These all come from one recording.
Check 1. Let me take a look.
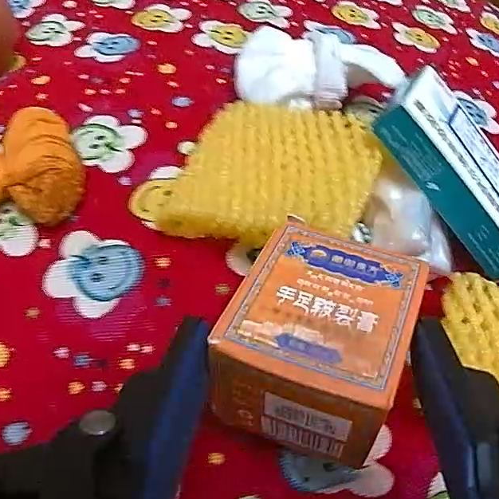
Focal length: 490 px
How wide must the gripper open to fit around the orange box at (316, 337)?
44 millimetres or so.
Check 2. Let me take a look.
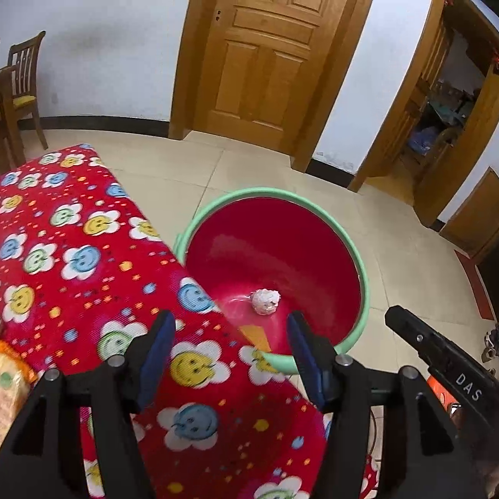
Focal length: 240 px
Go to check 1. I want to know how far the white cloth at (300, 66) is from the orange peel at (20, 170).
~137 millimetres
